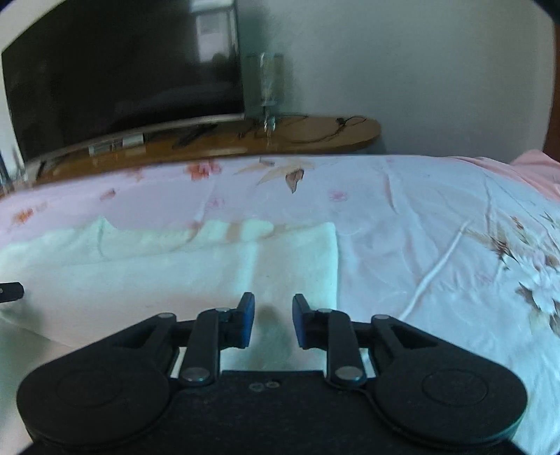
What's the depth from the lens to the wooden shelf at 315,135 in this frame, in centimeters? 80.3 centimeters
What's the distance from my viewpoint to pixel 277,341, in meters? 0.164 meters
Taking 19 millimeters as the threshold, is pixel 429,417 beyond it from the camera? yep
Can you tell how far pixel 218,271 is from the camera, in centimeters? 21.9 centimeters
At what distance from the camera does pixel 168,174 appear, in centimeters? 41.0 centimeters
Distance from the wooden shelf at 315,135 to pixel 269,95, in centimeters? 25.7 centimeters
